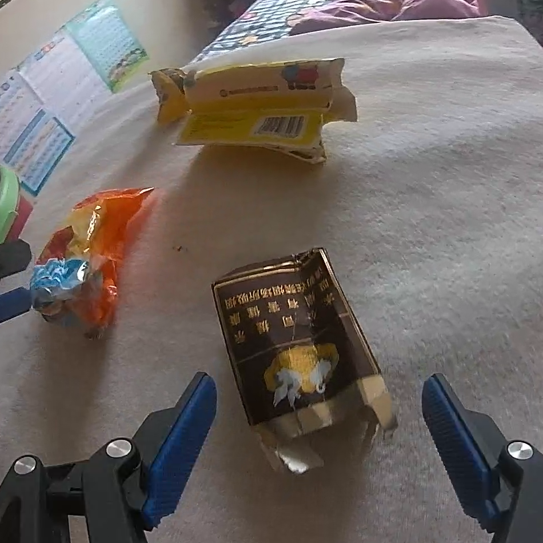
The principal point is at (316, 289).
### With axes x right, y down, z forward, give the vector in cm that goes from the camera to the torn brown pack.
[-1.1, 1.2, 13.5]

